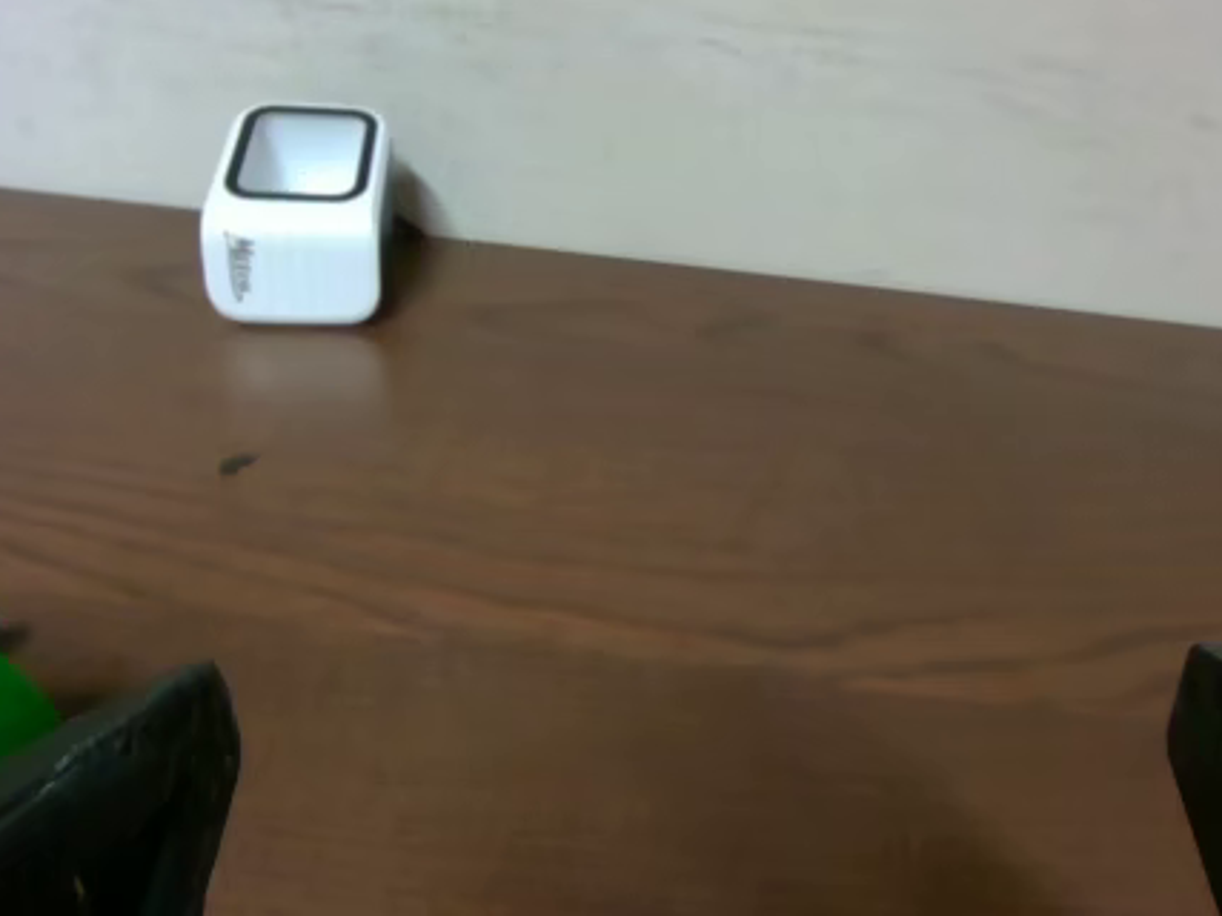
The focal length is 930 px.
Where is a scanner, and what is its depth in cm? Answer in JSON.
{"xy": [296, 213], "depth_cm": 45.8}
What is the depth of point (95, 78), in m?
0.563
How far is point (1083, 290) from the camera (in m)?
0.583
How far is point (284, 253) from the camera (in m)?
0.460
